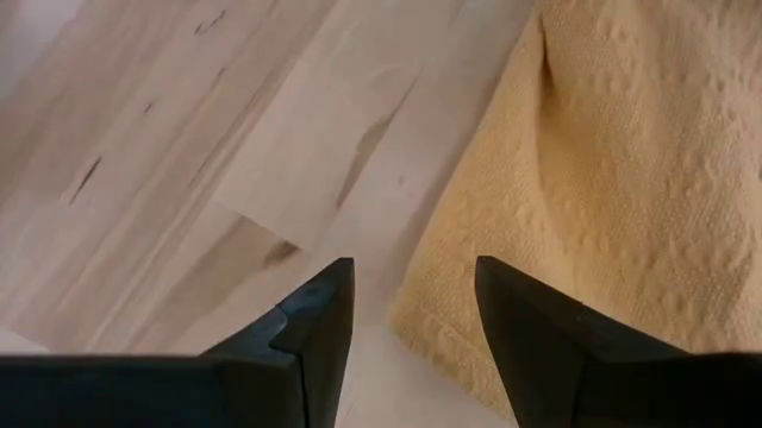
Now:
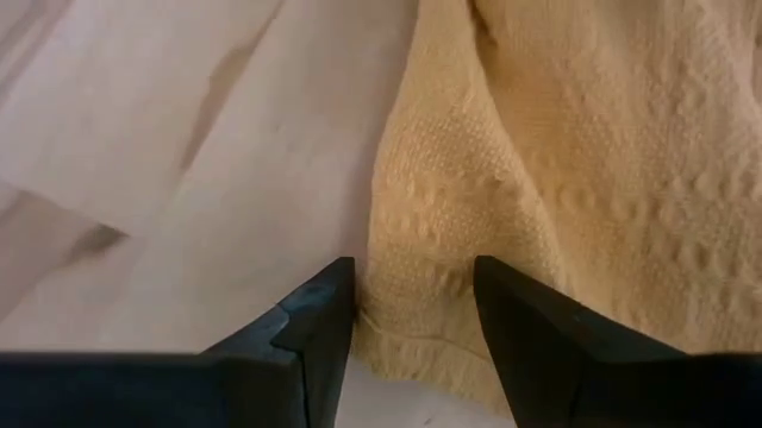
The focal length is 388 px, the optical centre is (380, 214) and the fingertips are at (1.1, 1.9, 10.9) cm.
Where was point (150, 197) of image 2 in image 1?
[315, 225]
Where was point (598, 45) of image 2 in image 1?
[637, 129]
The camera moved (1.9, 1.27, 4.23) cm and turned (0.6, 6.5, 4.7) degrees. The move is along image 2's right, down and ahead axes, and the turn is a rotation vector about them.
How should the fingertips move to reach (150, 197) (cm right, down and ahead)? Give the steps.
Match in image 1: (315, 225)
Lens distortion: small
Corrected for the turn = (315, 225) rotated by (-0.6, -6.5, -4.7) degrees = (270, 237)
Disparity in x = 270 - 150 = 120 px
Pixels from centre = 270 - 380 = -110 px
Depth = (focal length · move right - pixels from centre · move ahead) / disparity = (388 · 1.9 - (-110) · 4.23) / 120 = (737.2 - (-465.3)) / 120 = 1202.5 / 120 = 10.0 cm
Right of the camera = (x - centre x) · depth / focal length = (150 - 380) · 10.0 / 388 = -5.9 cm
Down from the camera = (y - centre y) · depth / focal length = (197 - 214) · 10.0 / 388 = -0.4 cm
From the fingertips = (right, down, depth) - fingertips = (-5.9, -0.4, 10.0) - (1.1, 1.9, 10.9) = (-7.0, -2.3, -0.9) cm
Is that point where the fingertips would close? no
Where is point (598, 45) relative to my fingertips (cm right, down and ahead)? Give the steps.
Match in image 1: (637, 129)
Lens distortion: small
Corrected for the turn = (637, 129) rotated by (-0.6, -6.5, -4.7) degrees = (570, 121)
Disparity in y = 121 - 45 = 76 px
Pixels from centre = 121 - 214 = -93 px
Depth = (focal length · move down - pixels from centre · move ahead) / disparity = (388 · 1.27 - (-93) · 4.23) / 76 = (492.76 - (-393.39)) / 76 = 886.15 / 76 = 11.7 cm
Right of the camera ≈ 6.7 cm
Down from the camera ≈ -5.2 cm
From the fingertips = (right, down, depth) - fingertips = (6.7, -5.2, 11.7) - (1.1, 1.9, 10.9) = (5.6, -7.1, 0.8) cm
Is that point where the fingertips would close? no
